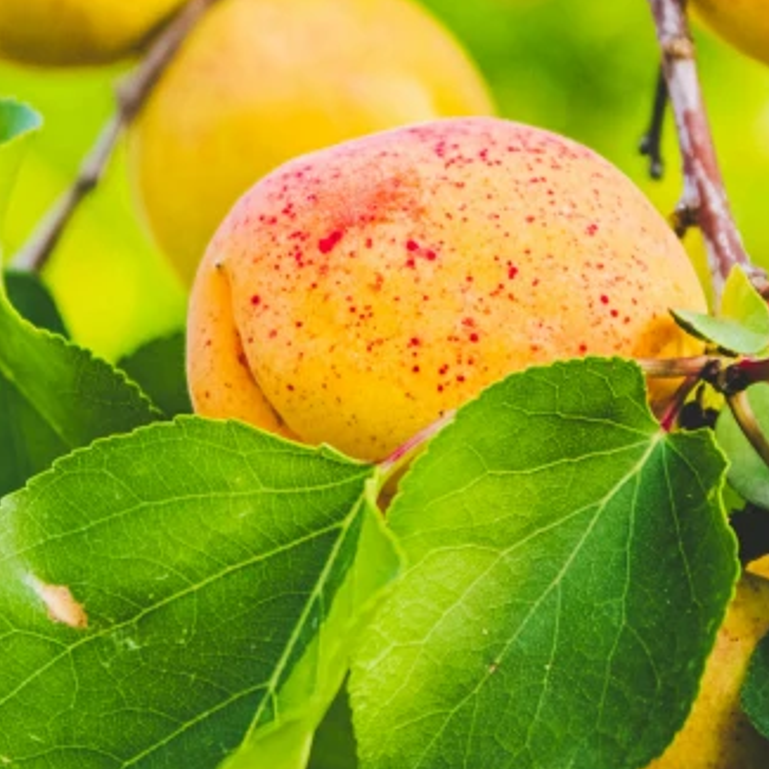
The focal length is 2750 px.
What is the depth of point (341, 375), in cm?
23.8
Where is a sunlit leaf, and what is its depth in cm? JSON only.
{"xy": [543, 602], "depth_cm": 22.6}
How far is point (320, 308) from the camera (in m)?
0.240
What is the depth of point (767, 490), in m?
0.238
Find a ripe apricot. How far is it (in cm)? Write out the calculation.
Pixel: (424, 278)
Endpoints: (188, 334), (666, 225)
Size in pixels = sqrt((666 - 188)^2 + (334 - 225)^2) = 490 px
Real size ≈ 4.3 cm
Depth = focal length * real size / size in pixels = 2750 * 4.3 / 490 = 24.1 cm
